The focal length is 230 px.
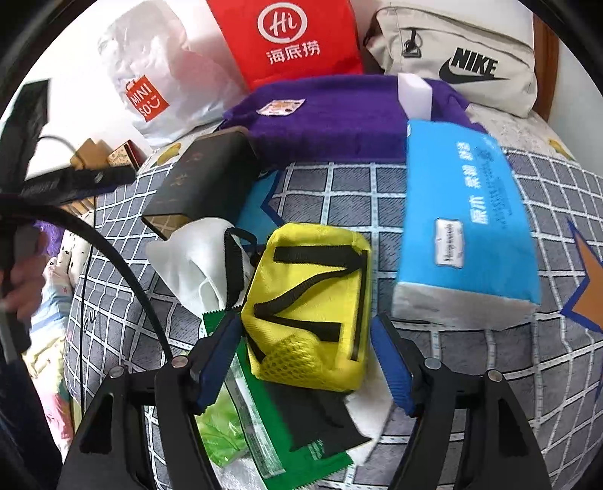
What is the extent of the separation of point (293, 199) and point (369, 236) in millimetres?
81

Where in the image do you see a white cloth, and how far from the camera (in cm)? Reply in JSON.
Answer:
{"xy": [192, 260], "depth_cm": 14.1}

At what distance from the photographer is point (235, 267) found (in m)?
0.137

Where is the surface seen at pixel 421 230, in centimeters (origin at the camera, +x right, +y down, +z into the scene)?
(5.9, -1.3, 10.7)

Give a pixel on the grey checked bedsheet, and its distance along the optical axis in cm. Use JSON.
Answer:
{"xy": [339, 195], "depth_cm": 20.5}

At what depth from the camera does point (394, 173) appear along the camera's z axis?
0.205 metres

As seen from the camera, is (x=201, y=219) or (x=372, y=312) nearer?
(x=372, y=312)

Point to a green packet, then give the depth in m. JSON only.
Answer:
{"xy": [264, 422], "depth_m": 0.103}

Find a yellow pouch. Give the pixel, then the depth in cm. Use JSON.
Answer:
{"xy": [312, 302], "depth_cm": 12.7}

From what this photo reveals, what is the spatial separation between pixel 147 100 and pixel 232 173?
0.325 metres

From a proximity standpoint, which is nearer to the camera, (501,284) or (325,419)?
(501,284)

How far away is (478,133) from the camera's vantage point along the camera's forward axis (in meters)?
0.131

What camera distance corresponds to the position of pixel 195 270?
0.143 m

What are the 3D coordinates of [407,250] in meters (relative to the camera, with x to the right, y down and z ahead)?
(0.050, -0.003, 0.106)

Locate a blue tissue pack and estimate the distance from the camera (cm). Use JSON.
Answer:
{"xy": [463, 219], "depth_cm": 10.1}

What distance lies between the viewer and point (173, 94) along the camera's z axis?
0.289m

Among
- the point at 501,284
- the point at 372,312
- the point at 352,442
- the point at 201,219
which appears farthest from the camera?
the point at 201,219

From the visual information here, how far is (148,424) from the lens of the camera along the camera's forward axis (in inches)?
5.03

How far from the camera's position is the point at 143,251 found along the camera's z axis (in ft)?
0.795

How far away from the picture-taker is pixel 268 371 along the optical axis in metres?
0.103

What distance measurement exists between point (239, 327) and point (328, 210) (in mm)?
129

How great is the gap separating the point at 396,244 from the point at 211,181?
0.520ft
